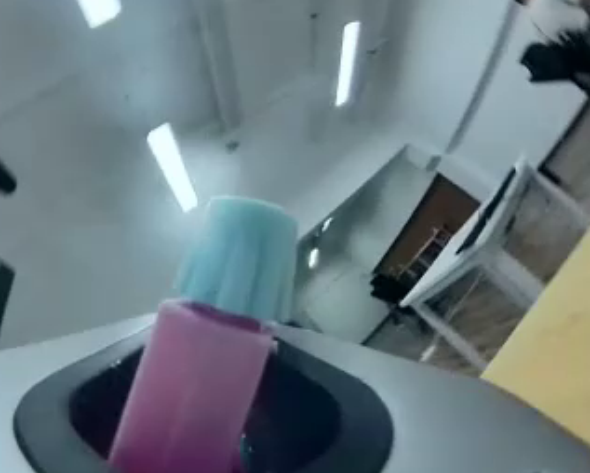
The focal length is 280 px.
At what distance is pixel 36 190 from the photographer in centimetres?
280.1

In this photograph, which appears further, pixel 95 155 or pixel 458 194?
pixel 458 194

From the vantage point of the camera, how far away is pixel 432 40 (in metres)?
4.462

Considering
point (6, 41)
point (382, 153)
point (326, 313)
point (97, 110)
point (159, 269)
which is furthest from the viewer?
point (326, 313)

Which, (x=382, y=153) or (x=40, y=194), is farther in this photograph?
(x=382, y=153)

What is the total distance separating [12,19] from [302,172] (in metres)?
5.724

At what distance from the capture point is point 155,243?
497.5 centimetres

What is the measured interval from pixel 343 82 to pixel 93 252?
17.499ft

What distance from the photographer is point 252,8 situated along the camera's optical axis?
3.004m

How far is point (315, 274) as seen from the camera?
30.238 ft

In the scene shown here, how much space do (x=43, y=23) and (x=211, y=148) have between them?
3.141 metres

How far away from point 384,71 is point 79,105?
596.5cm

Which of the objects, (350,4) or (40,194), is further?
(350,4)

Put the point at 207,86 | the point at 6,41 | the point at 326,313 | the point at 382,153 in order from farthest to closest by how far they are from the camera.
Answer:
1. the point at 326,313
2. the point at 382,153
3. the point at 207,86
4. the point at 6,41

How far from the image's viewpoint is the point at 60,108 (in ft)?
7.643

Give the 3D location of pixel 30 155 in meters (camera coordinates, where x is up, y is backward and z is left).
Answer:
(0.888, -2.423, 3.260)

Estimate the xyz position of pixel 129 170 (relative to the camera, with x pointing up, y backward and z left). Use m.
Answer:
(0.957, -3.736, 2.513)

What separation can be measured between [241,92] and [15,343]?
5787mm

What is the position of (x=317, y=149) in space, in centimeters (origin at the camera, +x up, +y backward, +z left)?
(196.4, -647.2, -56.7)

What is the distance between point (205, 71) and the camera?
3.365 m

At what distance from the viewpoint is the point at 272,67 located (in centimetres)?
404.8

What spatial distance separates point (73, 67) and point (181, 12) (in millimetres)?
1492

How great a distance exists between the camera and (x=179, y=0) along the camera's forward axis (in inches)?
93.33
